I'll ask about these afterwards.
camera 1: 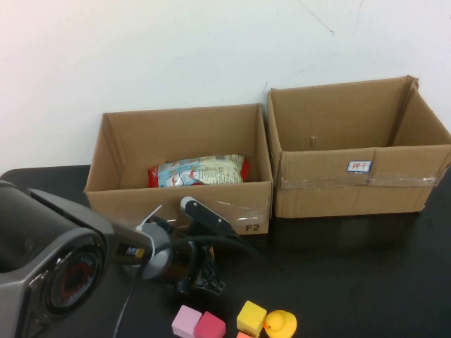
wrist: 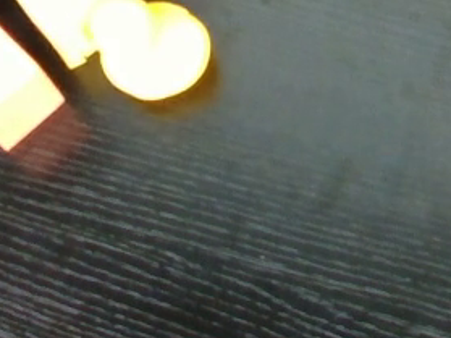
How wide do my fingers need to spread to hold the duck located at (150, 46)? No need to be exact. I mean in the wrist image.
approximately 2 in
